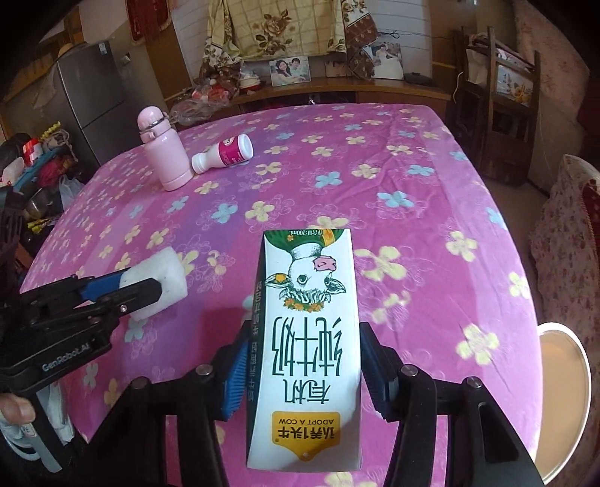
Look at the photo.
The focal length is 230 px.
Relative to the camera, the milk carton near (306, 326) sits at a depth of 9 centimeters.
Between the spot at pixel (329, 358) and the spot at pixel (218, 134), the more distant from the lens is the spot at pixel (218, 134).
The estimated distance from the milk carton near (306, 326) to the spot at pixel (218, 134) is 63 centimeters.
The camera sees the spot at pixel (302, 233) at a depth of 12 centimeters.
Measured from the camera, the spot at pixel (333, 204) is 26 centimeters away.
